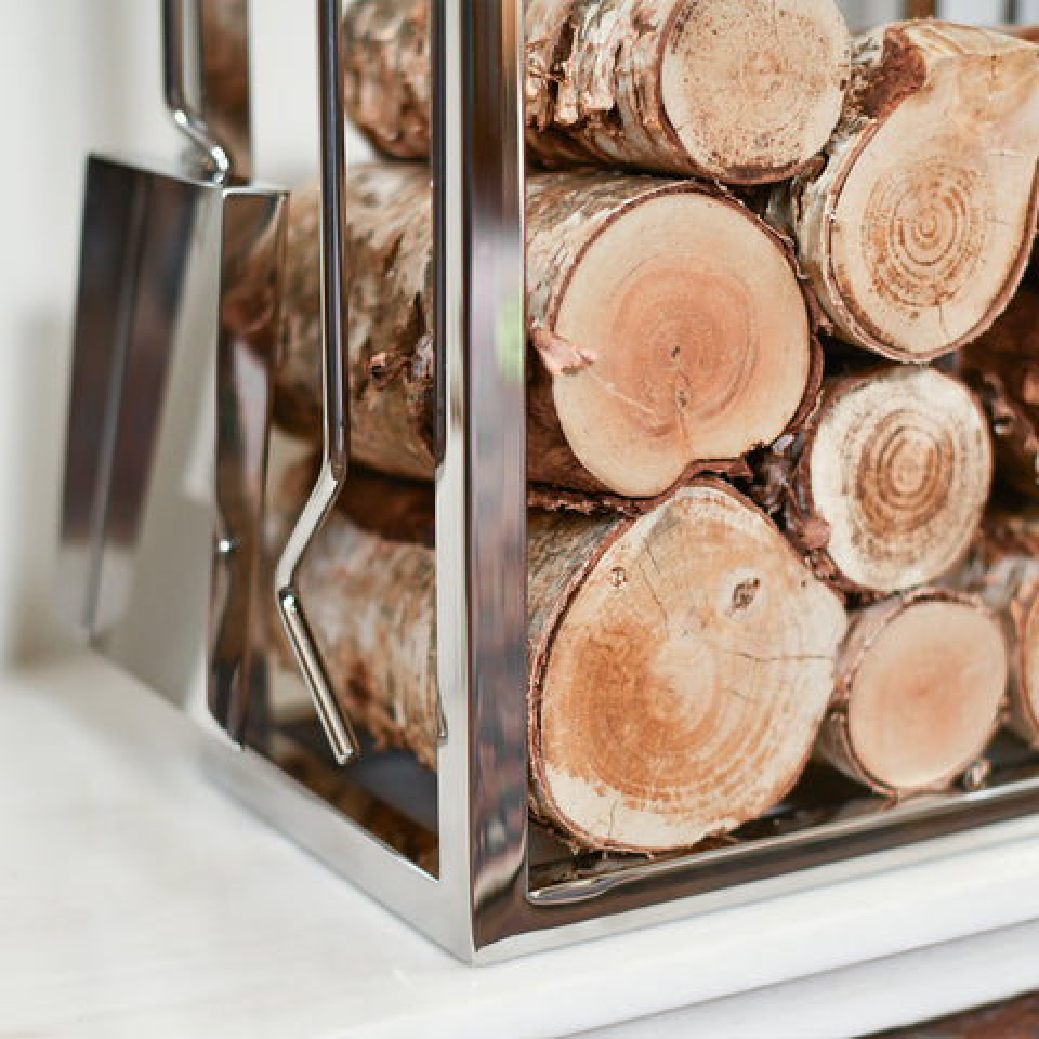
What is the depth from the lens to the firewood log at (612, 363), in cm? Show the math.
Edges: (284, 316), (821, 353)
Real span across the view ≈ 14.0 cm
Apparent span = √((821 - 284)² + (353 - 316)²) = 538 px
Focal length ≈ 3310 px
Depth = focal length × real span / apparent span = 3310 × 14.0 / 538 = 86.1 cm
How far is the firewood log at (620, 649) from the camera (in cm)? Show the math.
Edges: (308, 624), (847, 624)
Real span across the view ≈ 14.3 cm
Apparent span = 847 - 308 = 539 px
Depth = focal length × real span / apparent span = 3310 × 14.3 / 539 = 87.8 cm
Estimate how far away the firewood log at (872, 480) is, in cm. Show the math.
Edges: (753, 488), (991, 486)
Real span across the view ≈ 6.6 cm
Apparent span = √((991 - 753)² + (488 - 486)²) = 238 px
Depth = focal length × real span / apparent span = 3310 × 6.6 / 238 = 91.8 cm
